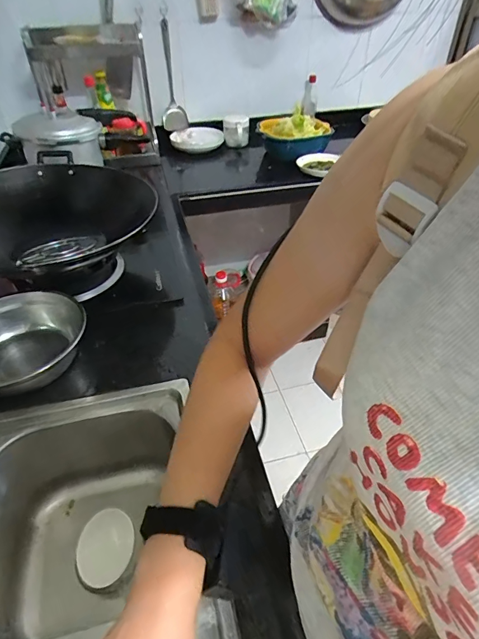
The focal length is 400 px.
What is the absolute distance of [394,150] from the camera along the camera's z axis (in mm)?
225

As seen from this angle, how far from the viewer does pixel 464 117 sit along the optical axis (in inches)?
7.77

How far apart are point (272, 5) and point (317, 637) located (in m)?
1.540

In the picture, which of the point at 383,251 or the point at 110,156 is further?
the point at 110,156

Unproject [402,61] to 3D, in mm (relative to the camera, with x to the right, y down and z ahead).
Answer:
(604, -960, 1498)

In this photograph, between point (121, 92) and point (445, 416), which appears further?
point (121, 92)

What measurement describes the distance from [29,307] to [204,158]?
3.252 ft

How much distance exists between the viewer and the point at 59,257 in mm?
791

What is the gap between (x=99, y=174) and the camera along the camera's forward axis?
0.971 meters

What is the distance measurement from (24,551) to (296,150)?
1.262 m

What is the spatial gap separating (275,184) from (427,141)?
1121mm

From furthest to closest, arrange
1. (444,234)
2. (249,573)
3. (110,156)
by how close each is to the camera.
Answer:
(110,156)
(249,573)
(444,234)

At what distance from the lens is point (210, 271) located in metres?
2.001

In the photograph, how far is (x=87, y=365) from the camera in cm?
69.6

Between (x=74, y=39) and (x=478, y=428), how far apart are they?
1.164 meters

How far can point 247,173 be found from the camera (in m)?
1.510

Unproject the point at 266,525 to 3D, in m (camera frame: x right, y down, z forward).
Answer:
(0.033, 0.253, 0.494)

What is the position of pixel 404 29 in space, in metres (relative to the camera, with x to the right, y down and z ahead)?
(0.575, -1.013, 1.407)

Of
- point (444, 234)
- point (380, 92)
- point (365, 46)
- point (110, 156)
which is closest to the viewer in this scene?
point (444, 234)

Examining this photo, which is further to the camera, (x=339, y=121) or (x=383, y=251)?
(x=339, y=121)

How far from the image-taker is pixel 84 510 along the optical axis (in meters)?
0.709

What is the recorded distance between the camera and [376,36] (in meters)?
1.390

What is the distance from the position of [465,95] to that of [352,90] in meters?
1.549
